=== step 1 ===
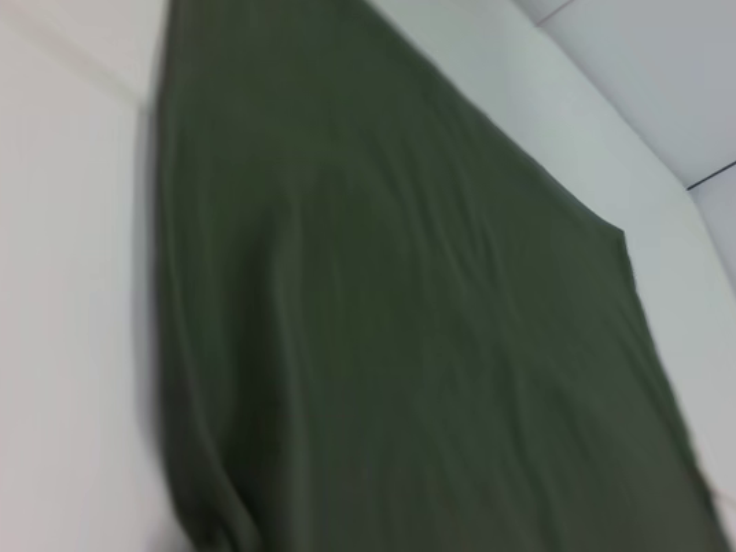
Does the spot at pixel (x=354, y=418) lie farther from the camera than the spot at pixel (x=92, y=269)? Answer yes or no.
Yes
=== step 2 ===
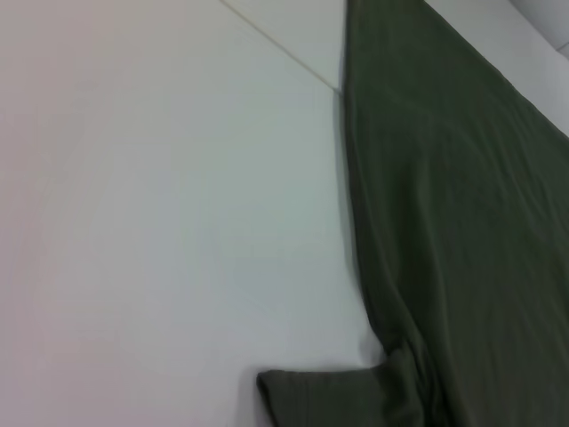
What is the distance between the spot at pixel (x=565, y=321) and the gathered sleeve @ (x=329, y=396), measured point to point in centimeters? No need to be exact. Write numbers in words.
Twenty-seven centimetres
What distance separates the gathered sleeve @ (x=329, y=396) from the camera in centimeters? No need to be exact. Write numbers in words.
Twenty-three centimetres
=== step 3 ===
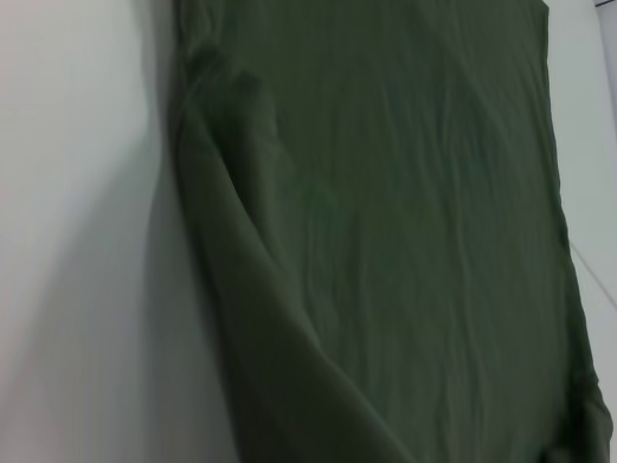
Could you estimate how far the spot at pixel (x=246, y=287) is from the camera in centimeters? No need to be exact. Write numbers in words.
Twenty-three centimetres
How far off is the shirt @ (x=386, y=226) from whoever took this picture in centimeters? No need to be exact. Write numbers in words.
Thirty-six centimetres
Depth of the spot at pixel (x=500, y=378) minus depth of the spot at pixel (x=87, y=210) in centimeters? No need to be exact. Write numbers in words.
Twenty-five centimetres
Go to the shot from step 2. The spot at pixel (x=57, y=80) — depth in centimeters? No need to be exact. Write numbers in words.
Twenty-two centimetres
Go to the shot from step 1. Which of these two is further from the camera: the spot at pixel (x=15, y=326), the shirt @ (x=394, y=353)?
The shirt @ (x=394, y=353)
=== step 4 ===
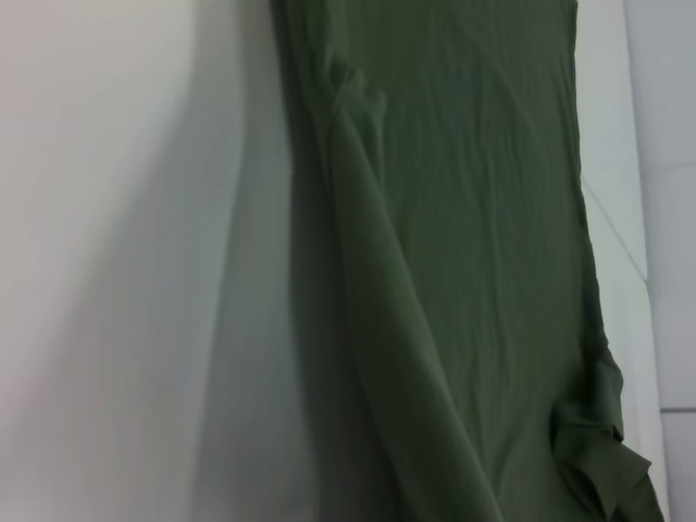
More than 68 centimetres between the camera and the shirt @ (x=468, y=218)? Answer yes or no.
No
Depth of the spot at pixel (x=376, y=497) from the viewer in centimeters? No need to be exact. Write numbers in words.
Twenty-nine centimetres
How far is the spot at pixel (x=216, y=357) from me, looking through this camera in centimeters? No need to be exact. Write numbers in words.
Twenty-two centimetres
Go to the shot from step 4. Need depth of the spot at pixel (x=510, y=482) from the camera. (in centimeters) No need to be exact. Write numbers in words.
Forty-two centimetres
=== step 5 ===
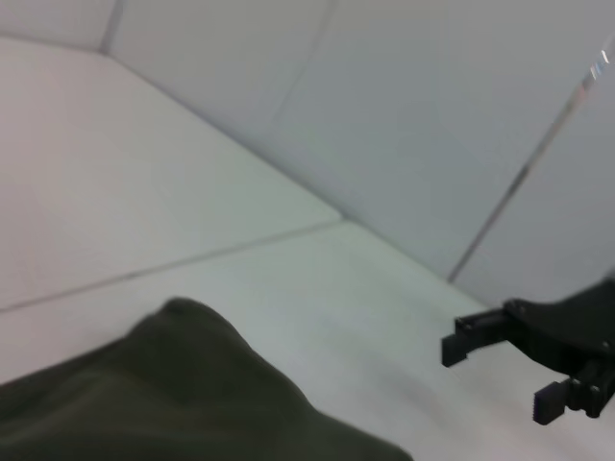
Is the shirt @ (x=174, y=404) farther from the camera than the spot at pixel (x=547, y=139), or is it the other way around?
The spot at pixel (x=547, y=139)
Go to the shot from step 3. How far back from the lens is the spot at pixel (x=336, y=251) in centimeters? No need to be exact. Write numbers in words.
Thirty-one centimetres
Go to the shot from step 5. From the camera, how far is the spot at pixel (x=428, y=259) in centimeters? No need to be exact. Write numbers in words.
Ninety centimetres
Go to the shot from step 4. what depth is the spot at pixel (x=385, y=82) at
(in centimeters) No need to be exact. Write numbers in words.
Thirty-five centimetres
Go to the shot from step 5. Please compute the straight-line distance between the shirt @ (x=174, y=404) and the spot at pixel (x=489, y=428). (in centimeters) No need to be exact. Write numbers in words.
Thirty-two centimetres
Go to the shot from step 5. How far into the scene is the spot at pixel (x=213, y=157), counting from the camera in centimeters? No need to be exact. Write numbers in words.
Eighty-nine centimetres
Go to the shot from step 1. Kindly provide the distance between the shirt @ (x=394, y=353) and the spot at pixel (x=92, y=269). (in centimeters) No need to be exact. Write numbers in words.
Seventeen centimetres
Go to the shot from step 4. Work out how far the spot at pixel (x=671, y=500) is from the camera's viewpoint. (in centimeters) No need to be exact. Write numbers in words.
Ninety-one centimetres
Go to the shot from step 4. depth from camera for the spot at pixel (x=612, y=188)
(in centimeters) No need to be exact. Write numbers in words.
Eighty-seven centimetres
